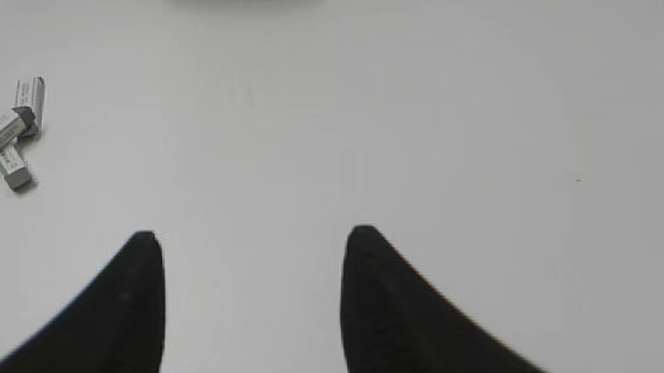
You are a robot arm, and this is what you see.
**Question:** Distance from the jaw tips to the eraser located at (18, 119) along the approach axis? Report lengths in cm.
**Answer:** 30.1 centimeters

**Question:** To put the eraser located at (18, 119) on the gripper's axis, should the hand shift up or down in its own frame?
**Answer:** down

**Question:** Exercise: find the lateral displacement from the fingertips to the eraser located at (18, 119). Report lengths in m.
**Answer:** left by 0.156 meters

